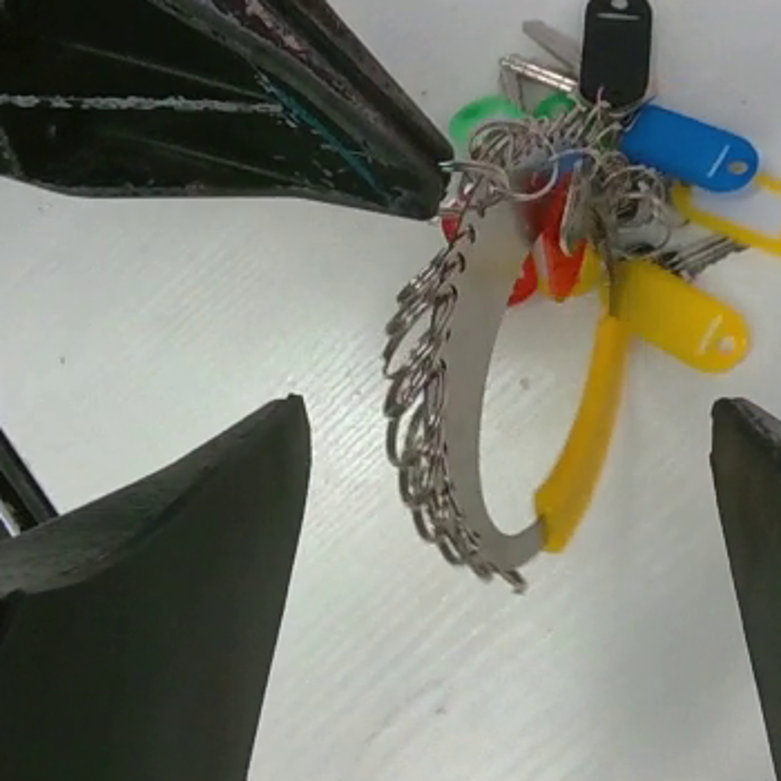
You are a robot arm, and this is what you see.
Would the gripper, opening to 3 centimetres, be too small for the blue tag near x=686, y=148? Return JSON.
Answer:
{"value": false}
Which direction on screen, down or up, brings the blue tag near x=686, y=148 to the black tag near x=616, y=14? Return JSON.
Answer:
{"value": "up"}
